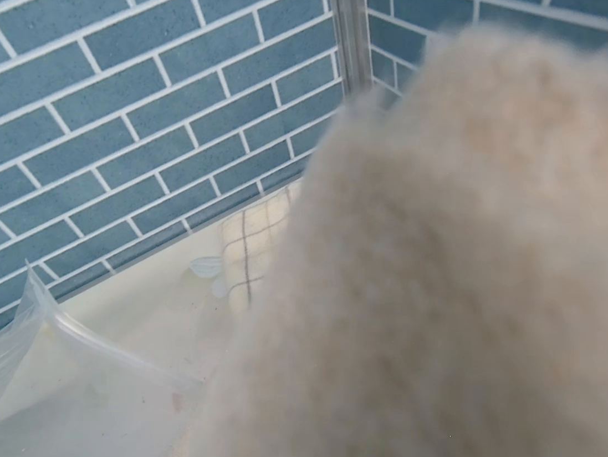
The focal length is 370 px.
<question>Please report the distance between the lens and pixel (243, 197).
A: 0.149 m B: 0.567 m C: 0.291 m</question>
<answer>B: 0.567 m</answer>
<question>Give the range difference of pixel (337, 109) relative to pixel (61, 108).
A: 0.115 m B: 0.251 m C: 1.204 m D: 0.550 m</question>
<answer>A: 0.115 m</answer>
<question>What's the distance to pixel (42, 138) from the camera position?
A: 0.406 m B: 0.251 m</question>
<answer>A: 0.406 m</answer>
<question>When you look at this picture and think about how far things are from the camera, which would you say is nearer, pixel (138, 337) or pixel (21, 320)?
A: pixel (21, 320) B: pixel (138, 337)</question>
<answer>B: pixel (138, 337)</answer>
